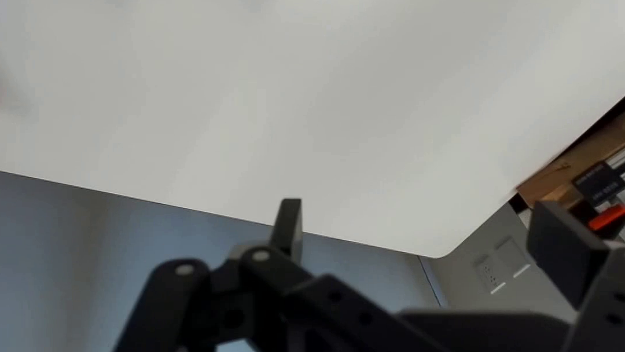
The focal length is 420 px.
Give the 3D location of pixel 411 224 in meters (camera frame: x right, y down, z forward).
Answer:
(0.111, 0.054, 0.469)

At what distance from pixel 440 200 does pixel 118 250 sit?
46.1 centimetres

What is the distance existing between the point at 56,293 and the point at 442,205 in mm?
479

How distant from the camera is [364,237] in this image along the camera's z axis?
46.8 cm

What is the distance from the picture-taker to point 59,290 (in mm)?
548

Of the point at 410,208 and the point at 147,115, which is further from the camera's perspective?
the point at 410,208

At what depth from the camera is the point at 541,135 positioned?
0.414 meters

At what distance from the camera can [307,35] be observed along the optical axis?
0.972 feet

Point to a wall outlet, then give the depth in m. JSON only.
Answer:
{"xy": [488, 273], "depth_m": 1.214}

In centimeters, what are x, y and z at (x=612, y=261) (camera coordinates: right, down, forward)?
(7.9, 2.3, 10.9)

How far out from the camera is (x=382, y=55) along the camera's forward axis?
1.045ft

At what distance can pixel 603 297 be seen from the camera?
8.9 cm

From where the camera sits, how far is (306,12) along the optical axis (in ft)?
0.936

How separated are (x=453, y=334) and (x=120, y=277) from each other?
1.997 ft

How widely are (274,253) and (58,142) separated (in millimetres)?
267

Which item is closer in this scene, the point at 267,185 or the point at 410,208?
the point at 267,185

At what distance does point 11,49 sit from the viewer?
0.268 meters

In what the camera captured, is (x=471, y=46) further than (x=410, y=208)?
No
